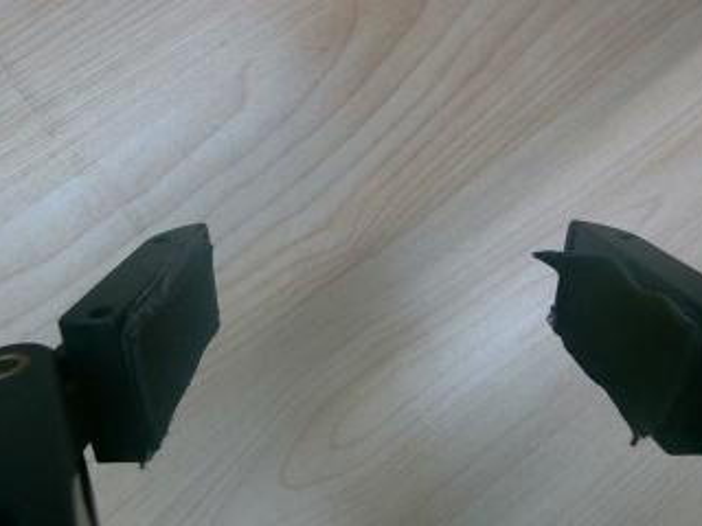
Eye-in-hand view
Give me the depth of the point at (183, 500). 161 mm
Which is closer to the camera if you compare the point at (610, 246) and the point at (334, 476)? the point at (610, 246)
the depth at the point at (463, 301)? 173 mm
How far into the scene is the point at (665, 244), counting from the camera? 180 mm
